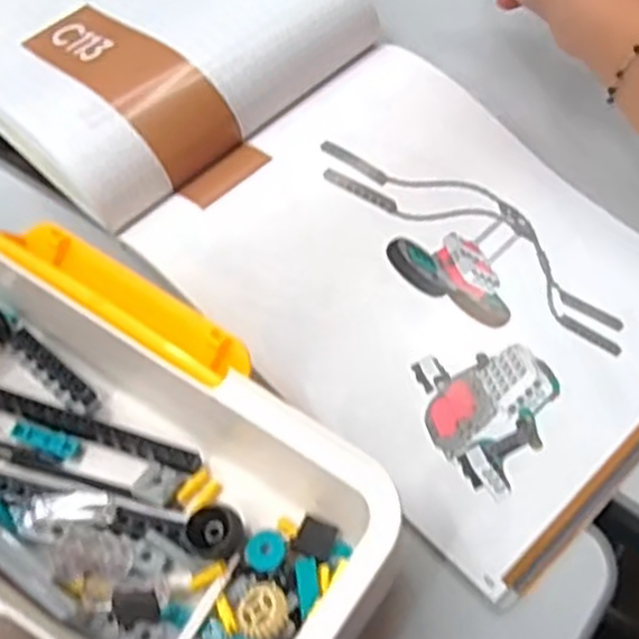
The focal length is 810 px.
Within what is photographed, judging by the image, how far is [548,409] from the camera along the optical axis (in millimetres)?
368

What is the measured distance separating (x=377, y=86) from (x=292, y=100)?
48 millimetres

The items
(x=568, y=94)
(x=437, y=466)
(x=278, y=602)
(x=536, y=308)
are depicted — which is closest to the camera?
(x=278, y=602)

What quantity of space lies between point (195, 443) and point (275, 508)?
47 mm

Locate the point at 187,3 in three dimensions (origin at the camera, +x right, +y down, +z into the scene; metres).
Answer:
(-0.074, -0.180, 0.478)

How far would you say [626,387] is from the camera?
1.213 feet

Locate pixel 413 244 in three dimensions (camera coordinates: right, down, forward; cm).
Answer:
(4.8, -3.8, 41.2)

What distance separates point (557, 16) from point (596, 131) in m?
0.091

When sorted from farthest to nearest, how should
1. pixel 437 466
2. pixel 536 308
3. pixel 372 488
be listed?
pixel 536 308 > pixel 437 466 > pixel 372 488

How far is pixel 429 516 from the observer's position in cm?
34.9

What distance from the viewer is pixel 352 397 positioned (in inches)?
14.86

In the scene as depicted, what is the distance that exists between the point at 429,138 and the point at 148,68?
153 mm

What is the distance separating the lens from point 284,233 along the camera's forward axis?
411 mm

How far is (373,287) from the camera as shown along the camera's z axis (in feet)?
1.327

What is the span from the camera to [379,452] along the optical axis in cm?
36.4

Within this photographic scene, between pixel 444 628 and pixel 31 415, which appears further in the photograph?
pixel 31 415

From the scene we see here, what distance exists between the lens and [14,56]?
49.0 cm

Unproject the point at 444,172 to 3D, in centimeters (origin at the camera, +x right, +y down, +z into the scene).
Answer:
(6.7, -7.9, 43.2)

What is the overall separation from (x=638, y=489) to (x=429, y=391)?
0.104 m

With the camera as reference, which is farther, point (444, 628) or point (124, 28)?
point (124, 28)

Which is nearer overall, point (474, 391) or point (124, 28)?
point (474, 391)

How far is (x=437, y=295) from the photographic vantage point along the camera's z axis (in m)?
0.402
